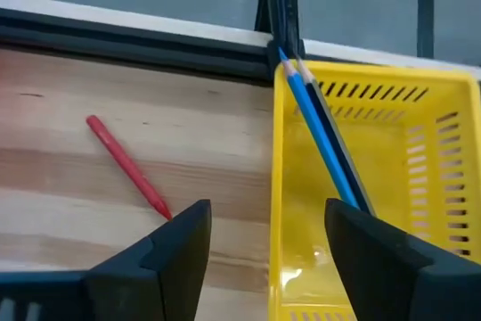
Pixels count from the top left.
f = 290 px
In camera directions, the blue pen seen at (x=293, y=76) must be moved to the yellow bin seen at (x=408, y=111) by 8.4 centimetres to the right, 0.9 centimetres down and 4.6 centimetres forward.
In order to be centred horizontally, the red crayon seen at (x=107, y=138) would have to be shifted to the right.
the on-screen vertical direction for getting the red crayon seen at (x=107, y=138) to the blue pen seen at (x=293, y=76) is up
